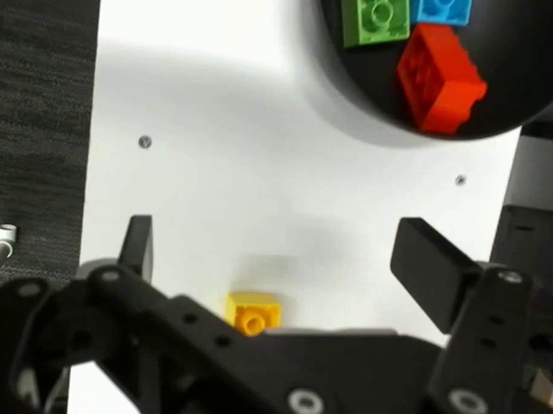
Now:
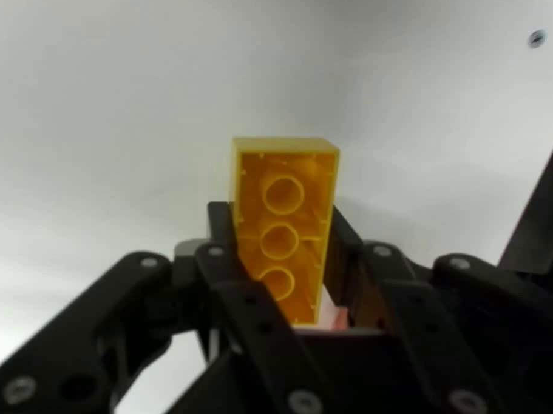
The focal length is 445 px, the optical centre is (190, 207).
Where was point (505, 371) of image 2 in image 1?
on the gripper
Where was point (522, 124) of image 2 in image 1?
[463, 233]
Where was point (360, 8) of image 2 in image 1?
[340, 175]
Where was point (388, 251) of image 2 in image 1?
on the gripper
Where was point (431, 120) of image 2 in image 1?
hidden
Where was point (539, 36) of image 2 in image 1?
[462, 178]
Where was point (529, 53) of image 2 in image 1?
[457, 188]
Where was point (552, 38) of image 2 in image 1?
[470, 179]
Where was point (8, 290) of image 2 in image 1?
hidden
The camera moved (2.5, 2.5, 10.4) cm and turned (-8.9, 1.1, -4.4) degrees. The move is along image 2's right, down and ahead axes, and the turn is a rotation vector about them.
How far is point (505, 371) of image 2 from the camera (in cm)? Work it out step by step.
Same point in image 1: it moves with the camera, so can't triangulate
Depth ≈ 10.9 cm
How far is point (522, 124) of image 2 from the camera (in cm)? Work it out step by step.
Same point in image 1: (463, 233)
Lens distortion: small
Without the rotation = (463, 233) rotated by (8.9, -1.1, 4.4) degrees = (451, 184)
Shift in x = 451 − 522 = -71 px
Pixels from centre = 451 − 190 = 261 px
Depth = (focal length × move right − pixels from centre × move ahead) / shift = (445 × 2.5 − 261 × 10.4) / (-71) = (1112.5 − 2714.4) / (-71) = -1601.9 / (-71) = 22.6 cm
